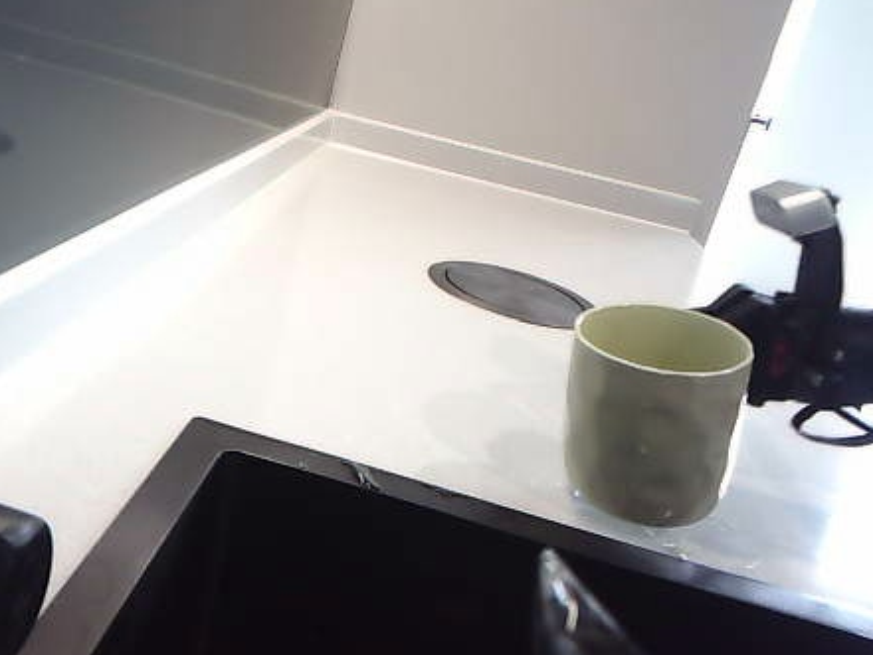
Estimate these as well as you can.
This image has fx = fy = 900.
In the real world, how long is the mug at column 656, row 414, in metres?
~0.122 metres.
How far is the sink at column 329, row 588 from me, looking through this camera, in metres?
~0.465 metres.
